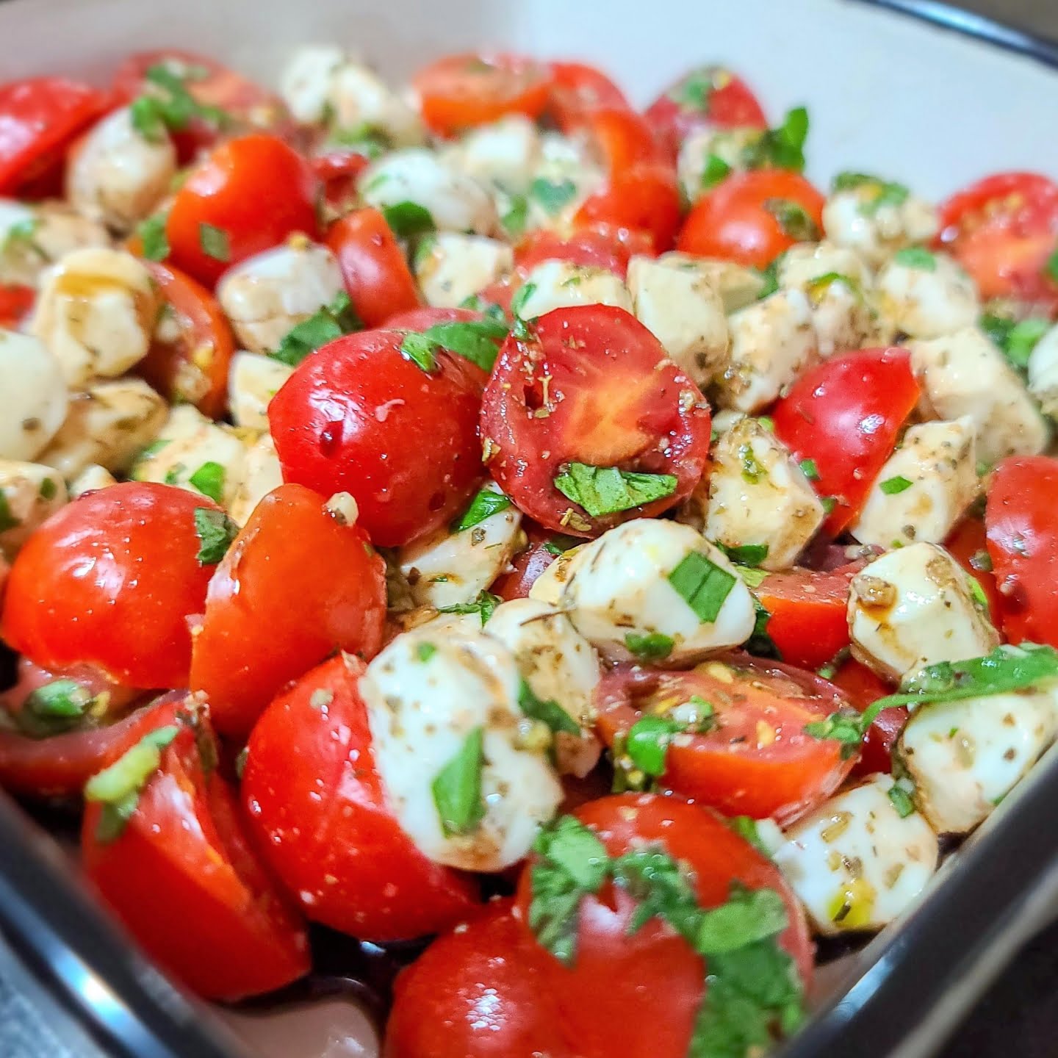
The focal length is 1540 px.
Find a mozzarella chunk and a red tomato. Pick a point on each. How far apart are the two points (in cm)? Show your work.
Mozzarella chunk: at (440, 729), depth ≈ 14.1 cm
Red tomato: at (196, 878), depth ≈ 14.0 cm
Gap in the image plane ≈ 2.6 cm
Depth gap = 14.1 − 14.0 = 0.1 cm
Distance = √(gap in the image plane² + depth gap²) = √(2.6² + 0.1²) = 2.6 cm
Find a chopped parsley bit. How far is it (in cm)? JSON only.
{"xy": [612, 488], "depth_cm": 16.7}
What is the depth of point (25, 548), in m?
0.164
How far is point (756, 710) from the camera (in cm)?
15.2
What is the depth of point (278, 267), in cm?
19.7
